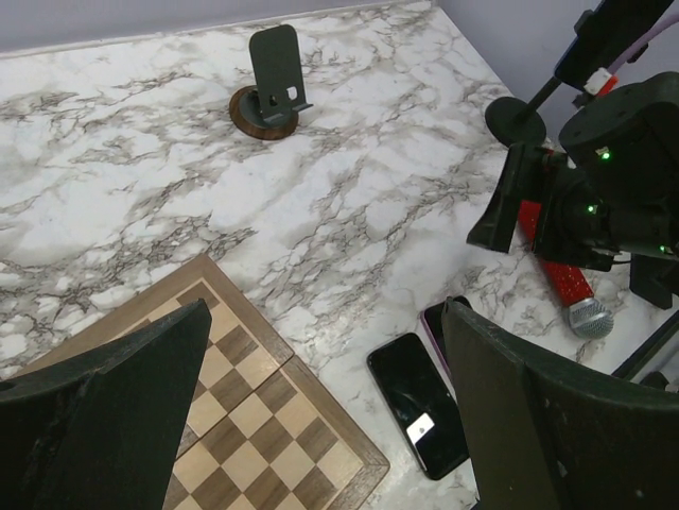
nearest to cam (point (486, 396)|point (64, 418)): point (64, 418)
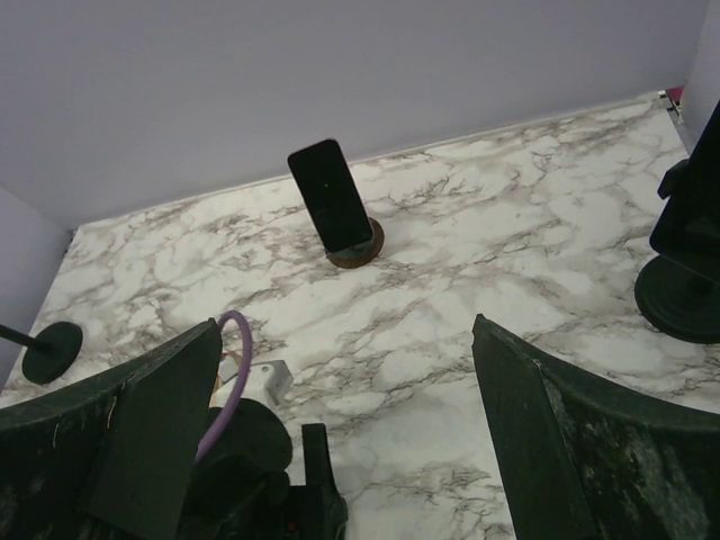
nearest to cam (point (624, 124)|point (171, 377)): point (171, 377)
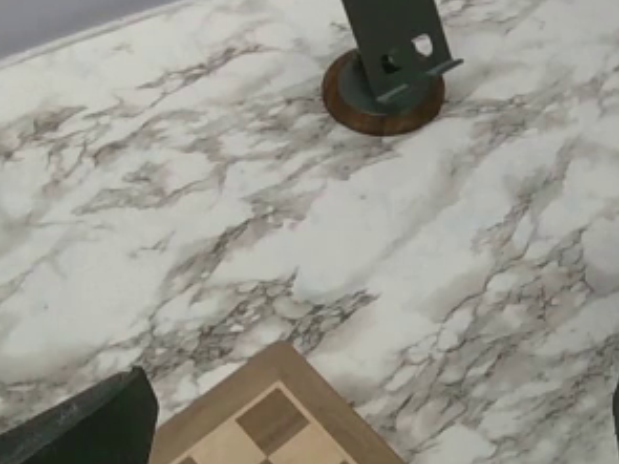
nearest to cam (point (485, 229)|point (248, 454)): point (248, 454)
